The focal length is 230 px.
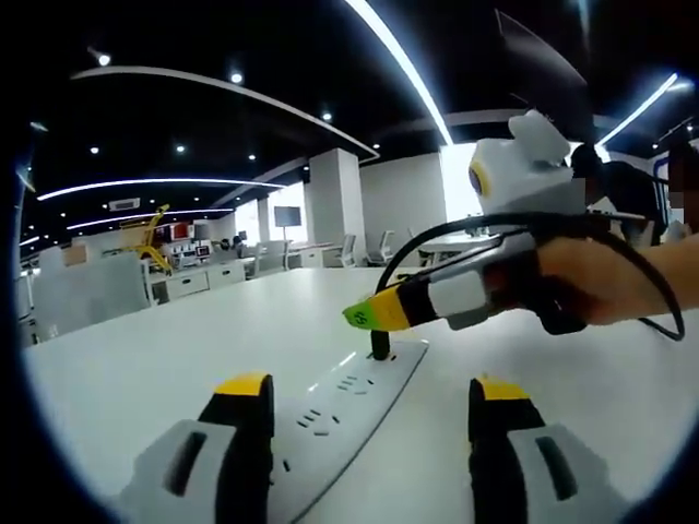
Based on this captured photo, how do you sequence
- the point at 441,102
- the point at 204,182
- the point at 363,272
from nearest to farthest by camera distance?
the point at 363,272 → the point at 441,102 → the point at 204,182

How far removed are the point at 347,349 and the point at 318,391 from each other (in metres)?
0.07

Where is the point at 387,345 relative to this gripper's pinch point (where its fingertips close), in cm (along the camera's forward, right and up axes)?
(5.9, 1.9, -1.3)

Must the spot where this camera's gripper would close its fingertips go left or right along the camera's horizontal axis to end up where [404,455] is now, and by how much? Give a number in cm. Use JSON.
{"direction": "right", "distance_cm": 2.1}

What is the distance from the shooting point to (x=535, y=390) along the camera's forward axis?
0.356 feet

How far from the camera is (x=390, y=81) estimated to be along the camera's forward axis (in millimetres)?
2257

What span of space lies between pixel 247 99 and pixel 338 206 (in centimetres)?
247.5

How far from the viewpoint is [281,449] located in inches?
3.45

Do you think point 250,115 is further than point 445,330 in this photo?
Yes

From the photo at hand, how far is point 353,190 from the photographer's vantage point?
4298 mm

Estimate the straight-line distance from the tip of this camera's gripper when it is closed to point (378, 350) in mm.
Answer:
60

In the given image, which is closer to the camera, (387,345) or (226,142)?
(387,345)

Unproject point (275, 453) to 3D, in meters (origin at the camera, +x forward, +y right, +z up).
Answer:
(0.079, -0.045, -0.091)

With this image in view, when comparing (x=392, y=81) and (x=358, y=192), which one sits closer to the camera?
(x=392, y=81)

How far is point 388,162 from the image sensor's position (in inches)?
189.86

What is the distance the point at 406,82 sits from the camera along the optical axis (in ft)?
7.46

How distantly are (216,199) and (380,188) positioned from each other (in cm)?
464.6

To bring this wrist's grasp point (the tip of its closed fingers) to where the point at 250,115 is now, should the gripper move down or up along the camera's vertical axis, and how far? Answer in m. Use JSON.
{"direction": "up", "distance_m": 2.278}

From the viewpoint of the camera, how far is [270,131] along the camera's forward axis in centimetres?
312.0

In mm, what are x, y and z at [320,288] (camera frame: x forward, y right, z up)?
(503, -104, -45)

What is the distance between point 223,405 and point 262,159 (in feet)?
17.02

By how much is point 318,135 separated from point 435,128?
84.42 inches

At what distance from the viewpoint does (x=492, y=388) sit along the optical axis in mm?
79

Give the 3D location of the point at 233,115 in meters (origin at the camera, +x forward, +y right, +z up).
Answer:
(2.330, -1.921, 2.193)

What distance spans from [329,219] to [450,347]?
4.22 metres

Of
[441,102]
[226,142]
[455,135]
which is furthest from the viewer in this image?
[455,135]

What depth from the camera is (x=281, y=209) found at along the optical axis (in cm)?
366.2
